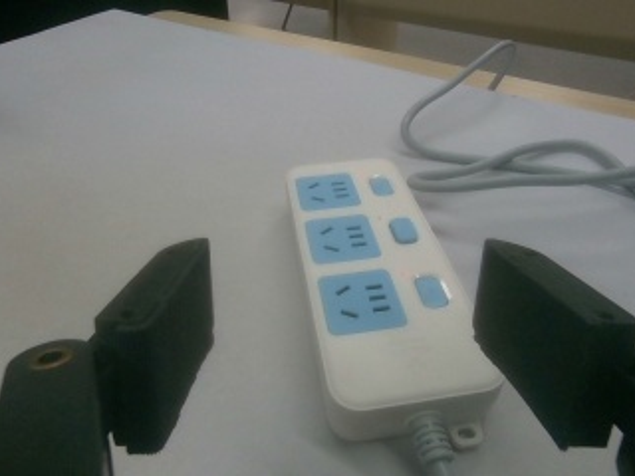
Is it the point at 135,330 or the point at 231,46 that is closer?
the point at 135,330

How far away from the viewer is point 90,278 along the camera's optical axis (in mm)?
243

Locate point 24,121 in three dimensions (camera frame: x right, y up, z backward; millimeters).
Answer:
(-266, 106, -382)

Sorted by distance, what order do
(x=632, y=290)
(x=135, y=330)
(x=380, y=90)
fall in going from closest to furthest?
(x=135, y=330) < (x=632, y=290) < (x=380, y=90)

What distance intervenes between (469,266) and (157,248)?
0.606 ft

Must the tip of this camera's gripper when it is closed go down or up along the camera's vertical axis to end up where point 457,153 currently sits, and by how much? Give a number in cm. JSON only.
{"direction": "up", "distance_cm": 7.0}

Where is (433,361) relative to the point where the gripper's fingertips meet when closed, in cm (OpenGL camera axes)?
(3.9, -4.2, -5.6)

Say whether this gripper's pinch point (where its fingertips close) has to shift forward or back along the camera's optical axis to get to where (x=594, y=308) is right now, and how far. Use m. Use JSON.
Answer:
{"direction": "back", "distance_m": 0.041}

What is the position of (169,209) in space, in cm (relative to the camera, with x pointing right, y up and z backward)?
(-10.0, 1.9, -28.9)

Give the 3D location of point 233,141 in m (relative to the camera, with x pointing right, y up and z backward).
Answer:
(-0.070, 0.079, -0.353)

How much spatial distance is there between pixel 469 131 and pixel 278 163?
0.163m

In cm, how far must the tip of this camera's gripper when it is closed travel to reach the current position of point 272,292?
12.8

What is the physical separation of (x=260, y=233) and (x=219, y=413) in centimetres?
11.7

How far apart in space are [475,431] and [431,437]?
0.089ft

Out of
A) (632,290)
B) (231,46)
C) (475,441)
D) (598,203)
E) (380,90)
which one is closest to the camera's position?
(475,441)

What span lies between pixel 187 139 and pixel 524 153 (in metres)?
0.265

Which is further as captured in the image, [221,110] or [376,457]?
[221,110]

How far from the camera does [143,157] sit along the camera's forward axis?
1.106 ft

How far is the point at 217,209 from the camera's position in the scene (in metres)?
0.288

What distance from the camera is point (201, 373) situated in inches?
7.83

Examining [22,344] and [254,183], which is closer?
[22,344]

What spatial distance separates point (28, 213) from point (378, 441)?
26.7 cm

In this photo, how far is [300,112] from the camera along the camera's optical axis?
391 millimetres

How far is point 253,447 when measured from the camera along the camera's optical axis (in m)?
0.175

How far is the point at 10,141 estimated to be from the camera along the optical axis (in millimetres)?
357

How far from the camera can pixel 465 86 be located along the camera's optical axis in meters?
0.429

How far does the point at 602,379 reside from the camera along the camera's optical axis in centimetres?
7.0
